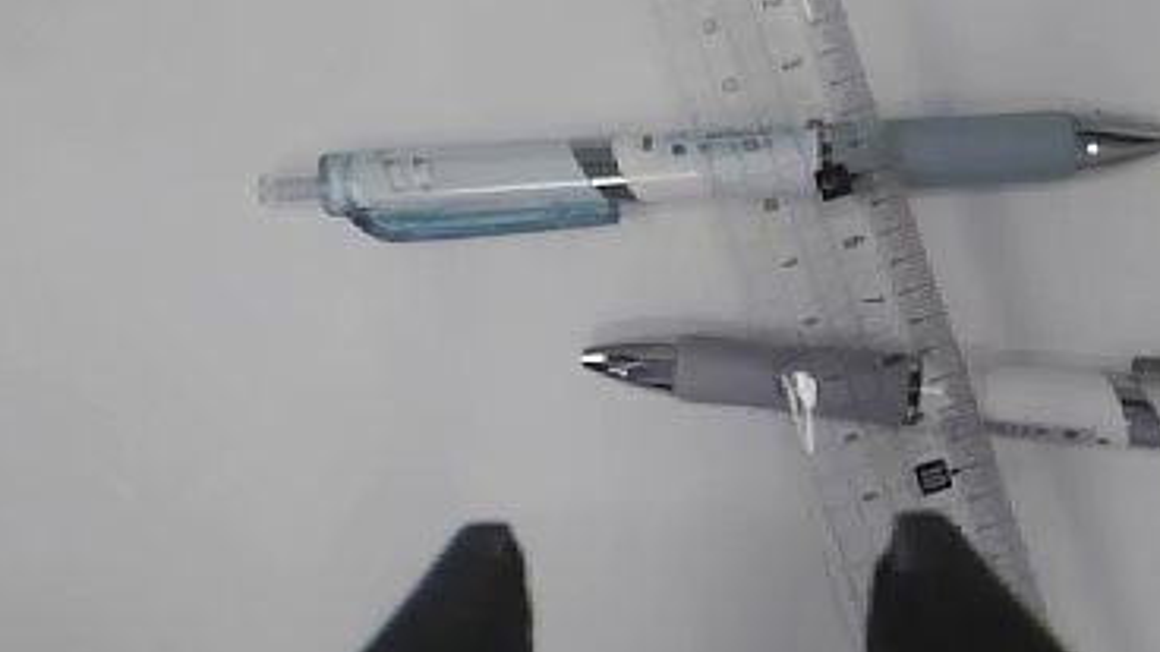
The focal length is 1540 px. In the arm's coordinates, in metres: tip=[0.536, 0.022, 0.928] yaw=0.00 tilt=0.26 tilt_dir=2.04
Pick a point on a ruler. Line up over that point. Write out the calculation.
Ruler: at (840, 285)
Going straight down, the gripper lands at: (771, 233)
Error right in the picture ≈ 0.011 m
Error up in the picture ≈ -0.008 m
Picture right, in the arm's axes = (cos(yaw), sin(yaw)) = (cos(0.00), sin(0.00)) = (1.000, 0.000)
Picture up, in the arm's axes = (-sin(yaw), cos(yaw)) = (0.000, 1.000)
Move = error right × picture right + error up × picture up = 0.011 × (1.000, 0.000) + (-0.008) × (0.000, 1.000) = (0.011, -0.008) m
Goal = tip + move = (0.536, 0.022) + (0.011, -0.008) = (0.547, 0.014) m
Distance to move = √(0.011² + (-0.008)²) = 0.014 m
Lined up to begin with (within 0.02 m)? 0.014 < 0.02, so yes
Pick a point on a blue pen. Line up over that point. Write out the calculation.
Blue pen: at (480, 184)
Going straight down, the gripper lands at: (771, 233)
Error right in the picture ≈ -0.048 m
Error up in the picture ≈ 0.009 m
Picture right, in the arm's axes = (cos(yaw), sin(yaw)) = (cos(0.00), sin(0.00)) = (1.000, 0.000)
Picture up, in the arm's axes = (-sin(yaw), cos(yaw)) = (0.000, 1.000)
Move = error right × picture right + error up × picture up = -0.048 × (1.000, 0.000) + 0.009 × (0.000, 1.000) = (-0.048, 0.009) m
Goal = tip + move = (0.536, 0.022) + (-0.048, 0.009) = (0.488, 0.031) m
Distance to move = √((-0.048)² + 0.009²) = 0.049 m
Lined up to begin with (within 0.02 m)? 0.049 ≥ 0.02, so no
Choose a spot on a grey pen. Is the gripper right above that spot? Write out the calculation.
Grey pen: at (1076, 401)
Going straight down, the gripper lands at: (771, 233)
Error right in the picture ≈ 0.050 m
Error up in the picture ≈ -0.027 m
Picture right, in the arm's axes = (cos(yaw), sin(yaw)) = (cos(0.00), sin(0.00)) = (1.000, 0.000)
Picture up, in the arm's axes = (-sin(yaw), cos(yaw)) = (0.000, 1.000)
Move = error right × picture right + error up × picture up = 0.050 × (1.000, 0.000) + (-0.027) × (0.000, 1.000) = (0.050, -0.027) m
Goal = tip + move = (0.536, 0.022) + (0.050, -0.027) = (0.586, -0.005) m
Distance to move = √(0.050² + (-0.027)²) = 0.057 m
Lined up (within 0.02 m)? 0.057 ≥ 0.02, so no
